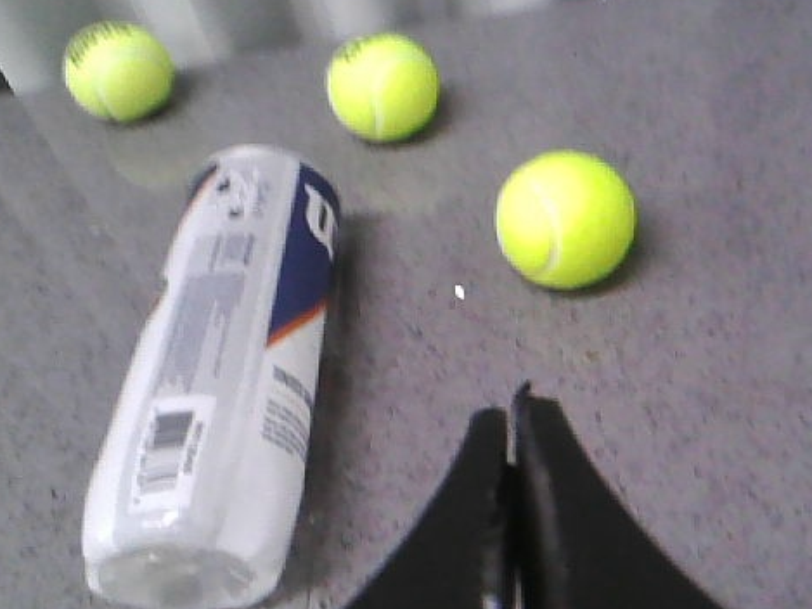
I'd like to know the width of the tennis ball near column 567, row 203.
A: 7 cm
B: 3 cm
A

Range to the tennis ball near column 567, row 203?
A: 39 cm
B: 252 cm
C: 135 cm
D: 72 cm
A

